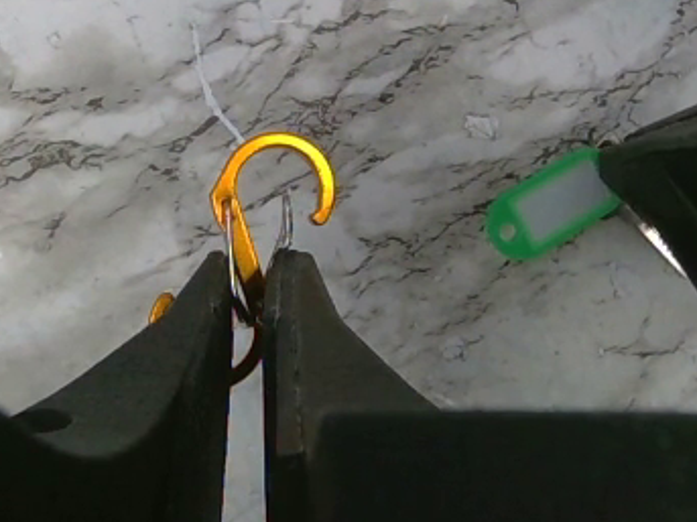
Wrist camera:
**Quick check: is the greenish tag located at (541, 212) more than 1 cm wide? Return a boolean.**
True

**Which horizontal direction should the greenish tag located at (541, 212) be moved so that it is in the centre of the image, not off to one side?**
Left

